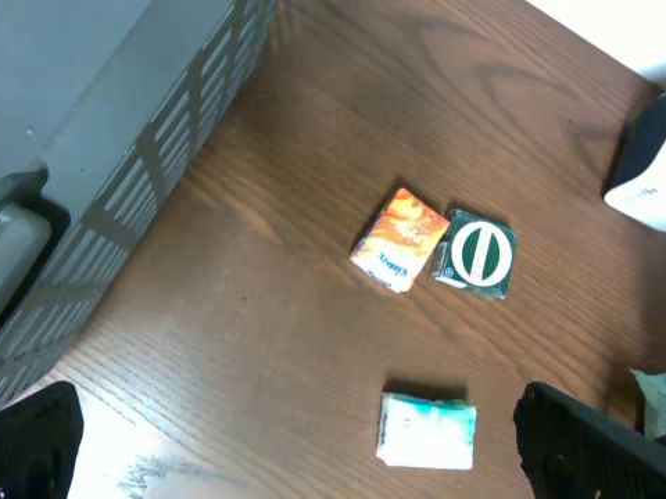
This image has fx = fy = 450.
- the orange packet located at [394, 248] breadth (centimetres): 5
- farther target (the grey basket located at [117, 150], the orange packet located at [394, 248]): orange packet
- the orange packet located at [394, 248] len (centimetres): 7
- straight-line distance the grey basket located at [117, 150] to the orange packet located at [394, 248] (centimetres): 25
